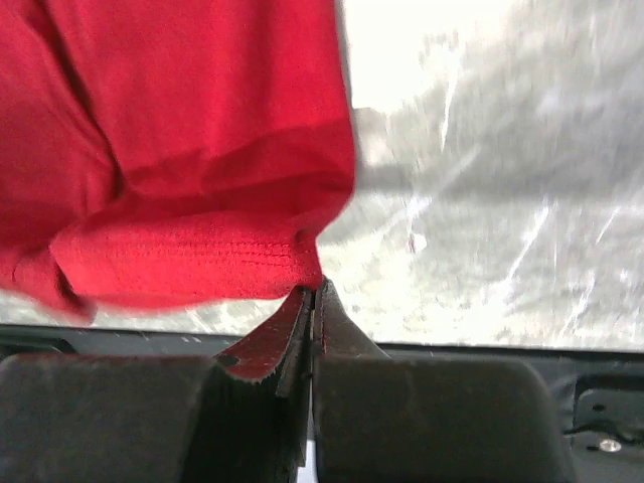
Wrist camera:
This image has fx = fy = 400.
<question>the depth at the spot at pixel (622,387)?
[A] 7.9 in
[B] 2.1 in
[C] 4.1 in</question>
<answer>[A]</answer>
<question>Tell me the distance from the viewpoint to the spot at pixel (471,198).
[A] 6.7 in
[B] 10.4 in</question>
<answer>[A]</answer>
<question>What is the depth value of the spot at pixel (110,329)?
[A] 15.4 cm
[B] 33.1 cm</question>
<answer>[B]</answer>
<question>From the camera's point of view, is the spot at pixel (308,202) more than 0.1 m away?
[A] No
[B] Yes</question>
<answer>[B]</answer>
